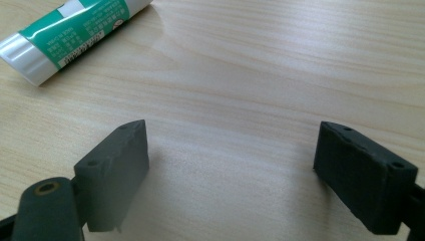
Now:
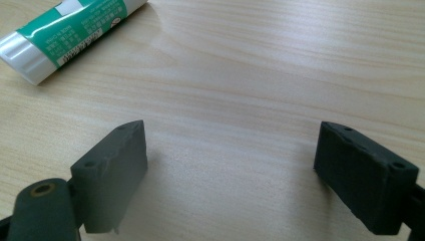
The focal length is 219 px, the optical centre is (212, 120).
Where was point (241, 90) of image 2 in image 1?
[242, 95]
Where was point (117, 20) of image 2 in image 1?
[119, 22]
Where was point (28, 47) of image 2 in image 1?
[30, 49]
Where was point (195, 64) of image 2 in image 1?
[197, 68]
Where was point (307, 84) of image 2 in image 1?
[309, 90]
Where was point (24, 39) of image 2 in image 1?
[26, 40]
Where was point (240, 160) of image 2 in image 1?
[239, 166]
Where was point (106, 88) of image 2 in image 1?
[107, 91]
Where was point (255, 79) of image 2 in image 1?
[256, 84]
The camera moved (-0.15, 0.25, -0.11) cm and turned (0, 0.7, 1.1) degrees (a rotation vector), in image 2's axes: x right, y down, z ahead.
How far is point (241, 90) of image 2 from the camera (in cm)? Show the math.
Match in image 1: (242, 95)
Lens distortion: small
Corrected for the turn = (242, 95) rotated by (0, -0.7, -1.1) degrees = (239, 94)
Disparity in y = 94 - 90 = 4 px, too small to triangulate
Estimated depth ≈ 12.5 cm
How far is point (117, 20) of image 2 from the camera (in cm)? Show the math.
Match in image 1: (119, 22)
Lens distortion: small
Corrected for the turn = (119, 22) rotated by (0, -0.7, -1.1) degrees = (114, 23)
Disparity in x = 114 - 117 = -3 px, too small to triangulate
Estimated depth ≈ 14.1 cm
